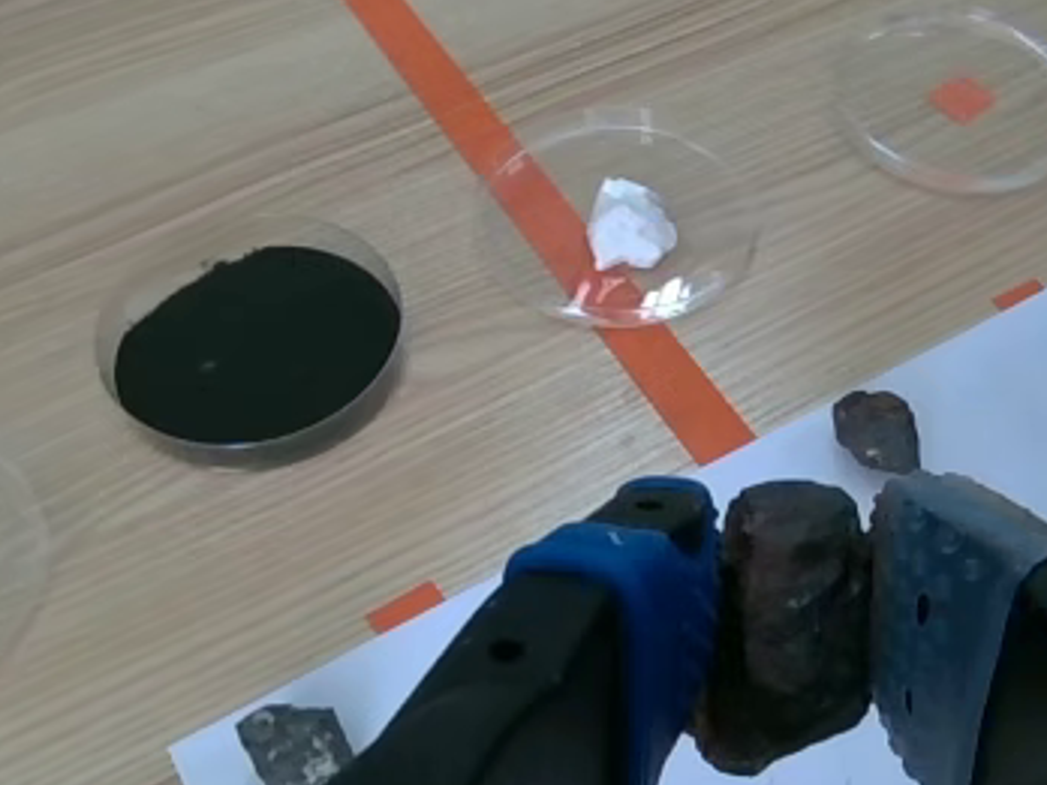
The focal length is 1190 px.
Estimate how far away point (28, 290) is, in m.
0.355
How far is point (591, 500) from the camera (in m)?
0.328
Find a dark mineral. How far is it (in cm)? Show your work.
Location: (786, 690)
Endpoints: (772, 763), (817, 484)
Span in the image = √((817 − 772)² + (763 − 484)²) = 283 px
Physical span ≈ 3.3 cm
Depth = focal length × physical span ÷ span in the image = 1190 × 3.3 ÷ 283 = 13.9 cm
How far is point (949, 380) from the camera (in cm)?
35.5
